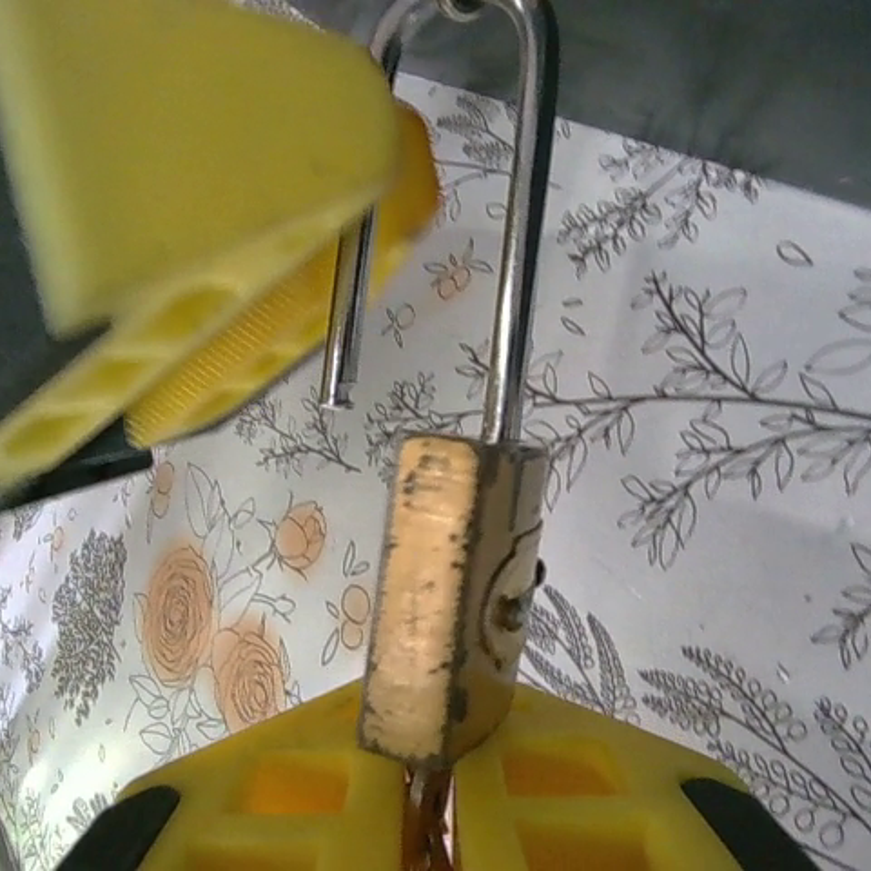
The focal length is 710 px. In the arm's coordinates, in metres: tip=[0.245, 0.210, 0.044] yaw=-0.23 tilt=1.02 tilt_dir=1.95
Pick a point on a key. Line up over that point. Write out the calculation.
Key: pixel (418, 835)
Where the gripper would land: (560, 697)
Offset right in the image: about 0.014 m (as if seen from straight overhead; perspective puts the point's pixel left of the landing spot)
Offset up in the image: about -0.011 m
Image right, in the arm's axes = (cos(yaw), sin(yaw)) = (cos(-0.23), sin(-0.23)) = (0.974, -0.228)
Image up, in the arm's axes = (-sin(yaw), cos(yaw)) = (0.228, 0.974)
Move = offset right * image right + offset up * image up = 0.014 * (0.974, -0.228) + (-0.011) * (0.228, 0.974) = (0.011, -0.014) m
Target = tip + move = (0.245, 0.210) + (0.011, -0.014) = (0.256, 0.196) m
Length of the move = sqrt(0.011^2 + (-0.014)^2) = 0.018 m
Lined up already (within 0.02 m)? 0.018 < 0.02, so yes
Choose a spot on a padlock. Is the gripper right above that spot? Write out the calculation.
Padlock: pixel (432, 599)
Where the gripper would land: (560, 697)
Offset right in the image: about 0.023 m (as if seen from straight overhead; perspective puts the point's pixel left of the landing spot)
Offset up in the image: about 0.011 m
Image right, in the arm's axes = (cos(yaw), sin(yaw)) = (cos(-0.23), sin(-0.23)) = (0.974, -0.228)
Image up, in the arm's axes = (-sin(yaw), cos(yaw)) = (0.228, 0.974)
Move = offset right * image right + offset up * image up = 0.023 * (0.974, -0.228) + 0.011 * (0.228, 0.974) = (0.025, 0.005) m
Target = tip + move = (0.245, 0.210) + (0.025, 0.005) = (0.270, 0.215) m
Length of the move = sqrt(0.025^2 + 0.005^2) = 0.025 m
Lined up (within 0.02 m)? 0.025 >= 0.02, so no
